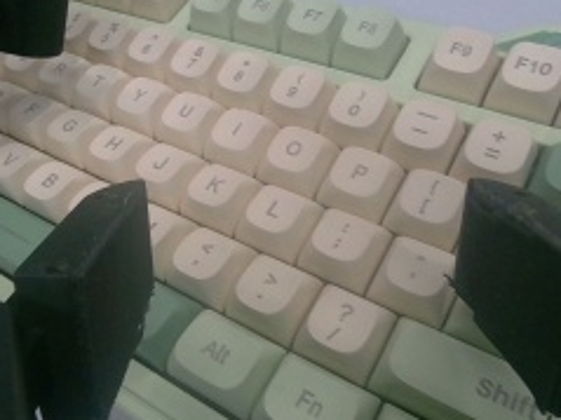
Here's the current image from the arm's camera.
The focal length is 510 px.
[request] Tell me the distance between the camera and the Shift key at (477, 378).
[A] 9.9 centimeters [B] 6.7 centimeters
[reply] [A]
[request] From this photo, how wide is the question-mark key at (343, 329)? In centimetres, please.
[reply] 1.7 centimeters
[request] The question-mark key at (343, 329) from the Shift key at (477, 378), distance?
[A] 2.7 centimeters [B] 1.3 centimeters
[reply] [A]
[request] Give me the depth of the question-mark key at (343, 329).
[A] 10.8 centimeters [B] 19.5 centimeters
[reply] [A]
